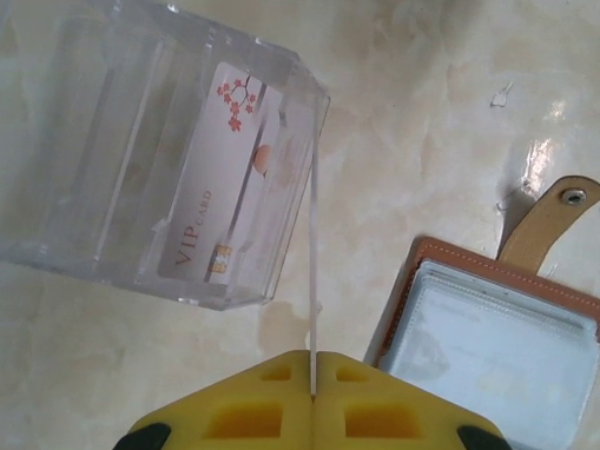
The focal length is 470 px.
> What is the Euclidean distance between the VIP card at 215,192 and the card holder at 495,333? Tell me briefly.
approx 14.4 centimetres
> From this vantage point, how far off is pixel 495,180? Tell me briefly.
22.8 centimetres from the camera.
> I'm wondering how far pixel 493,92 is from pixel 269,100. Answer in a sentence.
It's about 11.5 centimetres.
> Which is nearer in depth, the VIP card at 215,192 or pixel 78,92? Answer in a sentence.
The VIP card at 215,192 is closest.
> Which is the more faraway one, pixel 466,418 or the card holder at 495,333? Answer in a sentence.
My answer is the card holder at 495,333.
